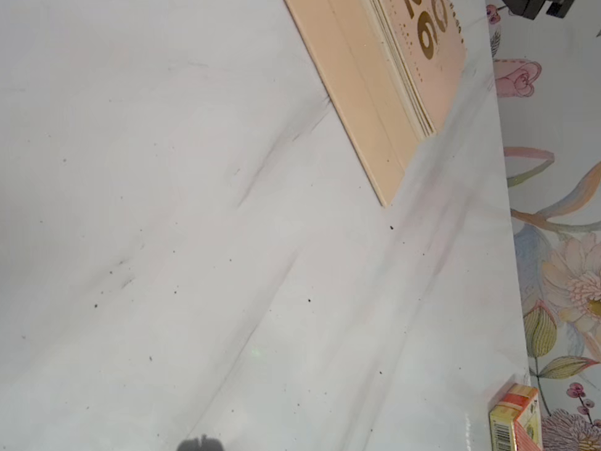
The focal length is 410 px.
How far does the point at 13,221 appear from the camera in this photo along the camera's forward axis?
118 mm

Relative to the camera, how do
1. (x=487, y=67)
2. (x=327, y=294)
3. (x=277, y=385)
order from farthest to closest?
(x=487, y=67)
(x=327, y=294)
(x=277, y=385)

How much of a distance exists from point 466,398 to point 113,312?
1.208 ft

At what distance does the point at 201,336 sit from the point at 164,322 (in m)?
0.02

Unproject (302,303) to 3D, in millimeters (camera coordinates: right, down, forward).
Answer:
(-1, 41, 239)

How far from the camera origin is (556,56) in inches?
23.29

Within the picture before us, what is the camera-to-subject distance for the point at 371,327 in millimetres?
297

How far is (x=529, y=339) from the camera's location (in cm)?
65.0

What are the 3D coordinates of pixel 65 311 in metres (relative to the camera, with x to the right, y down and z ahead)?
(-0.082, 0.028, 0.130)

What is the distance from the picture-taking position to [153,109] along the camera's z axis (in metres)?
0.17

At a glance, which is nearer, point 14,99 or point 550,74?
point 14,99

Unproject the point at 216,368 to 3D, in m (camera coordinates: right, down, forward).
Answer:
(-0.039, 0.061, 0.184)

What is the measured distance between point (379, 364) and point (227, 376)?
0.468ft

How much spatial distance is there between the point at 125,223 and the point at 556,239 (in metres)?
0.60

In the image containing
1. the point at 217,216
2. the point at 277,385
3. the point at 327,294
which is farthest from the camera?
the point at 327,294

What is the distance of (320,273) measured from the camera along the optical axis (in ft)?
0.83

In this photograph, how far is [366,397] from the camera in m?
0.28

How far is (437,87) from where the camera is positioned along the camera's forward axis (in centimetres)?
37.5

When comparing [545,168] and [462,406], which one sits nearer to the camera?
[462,406]

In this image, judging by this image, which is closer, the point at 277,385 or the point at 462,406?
the point at 277,385

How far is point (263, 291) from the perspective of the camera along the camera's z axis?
214 mm

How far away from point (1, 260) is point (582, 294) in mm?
659

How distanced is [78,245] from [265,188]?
0.11 meters
